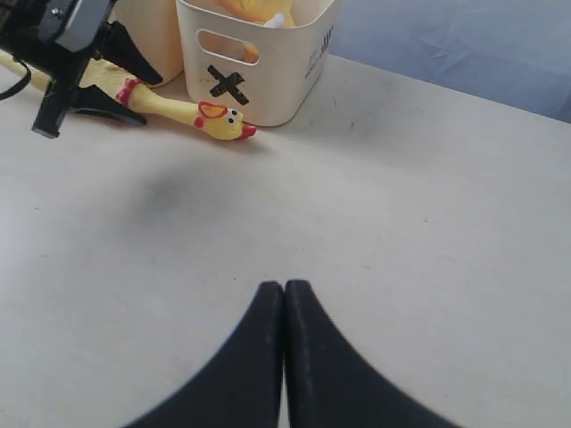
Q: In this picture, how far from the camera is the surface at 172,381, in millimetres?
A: ~343 mm.
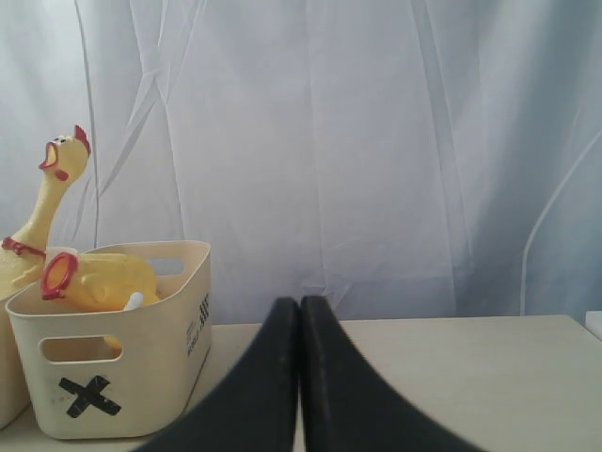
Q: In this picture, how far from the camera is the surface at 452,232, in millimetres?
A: ~773 mm.
